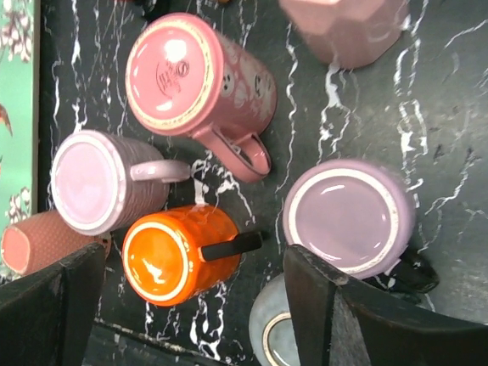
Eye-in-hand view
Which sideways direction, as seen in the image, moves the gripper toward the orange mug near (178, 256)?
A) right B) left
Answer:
B
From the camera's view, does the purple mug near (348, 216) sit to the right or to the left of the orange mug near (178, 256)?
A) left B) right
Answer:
B
